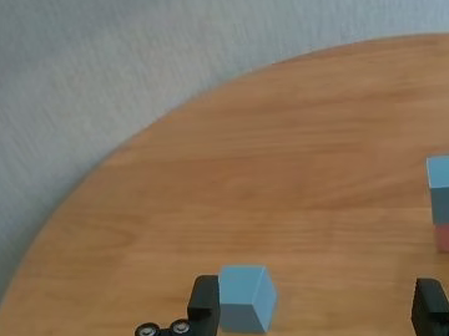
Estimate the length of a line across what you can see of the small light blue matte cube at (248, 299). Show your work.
True span ≈ 4.1 cm
Endpoints: (248, 266), (248, 332)
Apparent span = 332 − 266 = 66 px
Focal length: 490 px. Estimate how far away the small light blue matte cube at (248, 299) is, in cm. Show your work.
Depth = focal length × true span / apparent span = 490 × 4.1 / 66 = 30.4 cm
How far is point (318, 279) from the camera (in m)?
0.329
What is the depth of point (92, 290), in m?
0.374
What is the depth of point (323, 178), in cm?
41.4
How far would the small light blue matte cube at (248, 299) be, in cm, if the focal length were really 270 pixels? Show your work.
Depth = focal length × true span / apparent span = 270 × 4.1 / 66 = 16.8 cm
